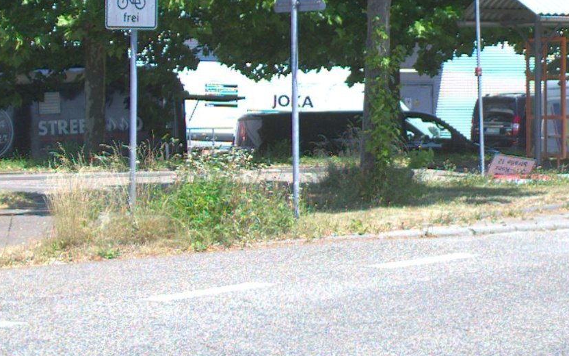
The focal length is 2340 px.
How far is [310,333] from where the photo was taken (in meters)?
14.8

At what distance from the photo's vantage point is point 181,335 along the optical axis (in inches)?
576

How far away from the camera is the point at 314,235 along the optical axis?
21.2 metres

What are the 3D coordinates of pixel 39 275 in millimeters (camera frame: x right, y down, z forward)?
(-2022, 799, 19373)

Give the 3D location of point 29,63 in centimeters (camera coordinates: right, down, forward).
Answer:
(-372, -166, 3418)

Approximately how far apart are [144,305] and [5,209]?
1066 cm

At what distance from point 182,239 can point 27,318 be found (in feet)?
18.3

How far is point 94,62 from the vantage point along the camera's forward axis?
122ft

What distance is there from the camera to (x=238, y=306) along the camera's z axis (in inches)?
645

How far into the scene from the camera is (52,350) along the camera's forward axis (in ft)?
45.4

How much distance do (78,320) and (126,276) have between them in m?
3.42

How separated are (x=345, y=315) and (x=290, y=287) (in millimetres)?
1670

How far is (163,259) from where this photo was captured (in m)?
20.5

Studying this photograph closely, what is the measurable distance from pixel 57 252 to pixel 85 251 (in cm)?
25

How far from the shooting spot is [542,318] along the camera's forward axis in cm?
1568

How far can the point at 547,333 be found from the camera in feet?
48.9

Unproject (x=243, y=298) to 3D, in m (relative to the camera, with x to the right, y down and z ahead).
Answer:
(-0.29, 0.86, 16.76)

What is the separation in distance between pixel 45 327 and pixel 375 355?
8.00 ft
